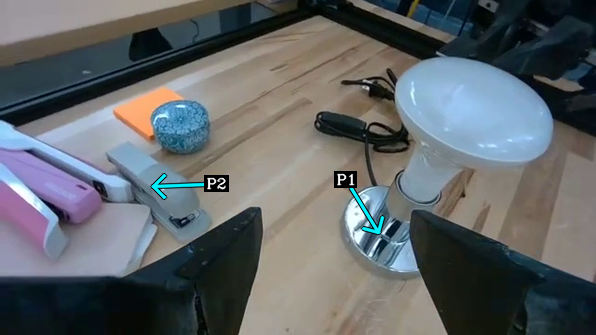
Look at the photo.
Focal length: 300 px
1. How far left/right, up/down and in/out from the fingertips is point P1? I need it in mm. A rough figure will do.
64 millimeters right, then 99 millimeters down, then 156 millimeters forward
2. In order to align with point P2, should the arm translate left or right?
left
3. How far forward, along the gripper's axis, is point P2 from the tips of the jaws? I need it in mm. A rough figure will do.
134 millimeters
